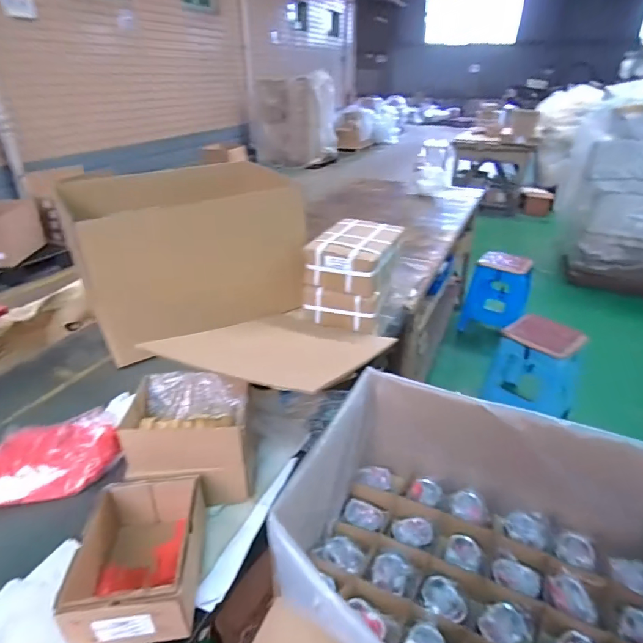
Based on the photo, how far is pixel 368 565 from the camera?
77.0 cm

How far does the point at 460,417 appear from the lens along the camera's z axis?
2.619ft

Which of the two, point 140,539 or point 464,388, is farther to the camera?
point 464,388

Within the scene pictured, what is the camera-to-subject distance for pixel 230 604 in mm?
890

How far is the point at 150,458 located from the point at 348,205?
7.083ft

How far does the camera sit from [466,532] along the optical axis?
2.652 ft

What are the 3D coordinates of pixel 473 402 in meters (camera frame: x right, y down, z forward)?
(0.273, 0.145, 0.761)

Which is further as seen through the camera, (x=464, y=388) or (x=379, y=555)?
(x=464, y=388)

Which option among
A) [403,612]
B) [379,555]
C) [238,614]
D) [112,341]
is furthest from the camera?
[112,341]

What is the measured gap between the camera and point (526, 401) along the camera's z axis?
1948mm

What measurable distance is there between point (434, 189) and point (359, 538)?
2264mm

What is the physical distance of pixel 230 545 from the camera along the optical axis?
66.9 cm

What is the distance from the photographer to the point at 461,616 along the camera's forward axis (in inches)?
27.71

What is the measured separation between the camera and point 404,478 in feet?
3.110

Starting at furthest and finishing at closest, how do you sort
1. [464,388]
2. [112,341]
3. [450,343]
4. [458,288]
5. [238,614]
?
[458,288] > [450,343] > [464,388] > [112,341] > [238,614]

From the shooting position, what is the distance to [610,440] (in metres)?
0.678

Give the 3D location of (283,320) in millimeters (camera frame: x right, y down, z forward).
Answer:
(-112, -3, 1273)

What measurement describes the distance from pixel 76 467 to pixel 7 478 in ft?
0.356

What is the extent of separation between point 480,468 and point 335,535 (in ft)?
1.056

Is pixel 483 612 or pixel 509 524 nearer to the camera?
pixel 483 612

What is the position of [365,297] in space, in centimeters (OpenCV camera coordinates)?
(12.1, -6.7, 117.2)

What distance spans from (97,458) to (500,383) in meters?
1.758

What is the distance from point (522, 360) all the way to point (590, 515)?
3.599 feet
